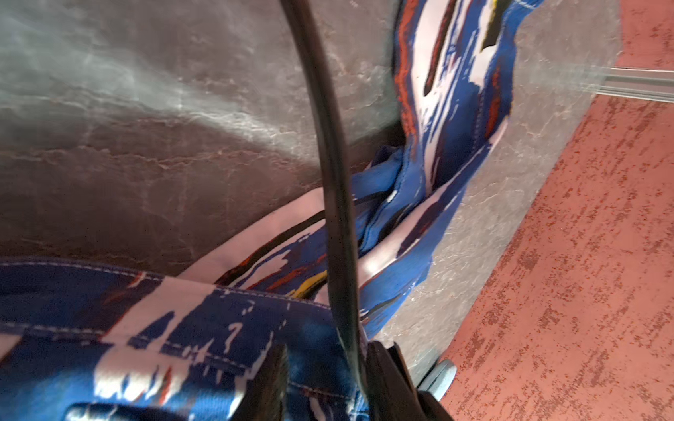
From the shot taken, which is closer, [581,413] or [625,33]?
[625,33]

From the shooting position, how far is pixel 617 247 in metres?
0.48

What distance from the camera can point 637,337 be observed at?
457mm

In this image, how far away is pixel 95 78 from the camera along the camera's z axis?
0.10 metres

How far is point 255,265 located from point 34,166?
11.4cm

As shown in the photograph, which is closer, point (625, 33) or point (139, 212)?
point (139, 212)

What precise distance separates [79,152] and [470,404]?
0.76 metres

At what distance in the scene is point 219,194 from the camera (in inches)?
5.88

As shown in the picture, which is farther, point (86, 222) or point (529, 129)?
point (529, 129)

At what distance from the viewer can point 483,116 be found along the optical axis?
25.5 cm

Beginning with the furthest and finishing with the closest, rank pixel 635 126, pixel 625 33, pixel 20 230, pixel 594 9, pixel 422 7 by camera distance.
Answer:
pixel 635 126 > pixel 625 33 > pixel 594 9 > pixel 422 7 > pixel 20 230

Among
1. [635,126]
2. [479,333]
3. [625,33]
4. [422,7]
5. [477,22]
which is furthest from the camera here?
[479,333]

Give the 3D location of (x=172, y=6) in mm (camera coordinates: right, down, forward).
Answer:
(-67, -78, 105)

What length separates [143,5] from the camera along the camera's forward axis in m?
0.10

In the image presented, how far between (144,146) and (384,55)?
15.0cm

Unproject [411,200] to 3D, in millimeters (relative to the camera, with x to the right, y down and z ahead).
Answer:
(63, -9, 230)

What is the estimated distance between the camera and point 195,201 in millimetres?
143

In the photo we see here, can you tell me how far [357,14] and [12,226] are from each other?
18.8cm

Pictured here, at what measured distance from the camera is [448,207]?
0.792 feet

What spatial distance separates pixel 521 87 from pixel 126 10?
0.36 m

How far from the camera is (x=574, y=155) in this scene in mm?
535

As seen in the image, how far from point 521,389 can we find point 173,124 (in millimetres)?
714

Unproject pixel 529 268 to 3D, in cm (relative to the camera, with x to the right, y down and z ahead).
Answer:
(39.0, 11.0, 56.4)
